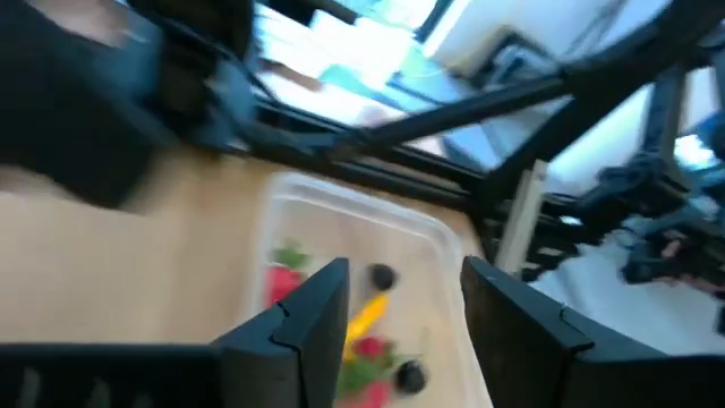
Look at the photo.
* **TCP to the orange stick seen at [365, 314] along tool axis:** 14 cm
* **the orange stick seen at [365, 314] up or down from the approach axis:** down
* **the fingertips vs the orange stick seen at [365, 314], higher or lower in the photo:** higher
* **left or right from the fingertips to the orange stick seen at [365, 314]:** left
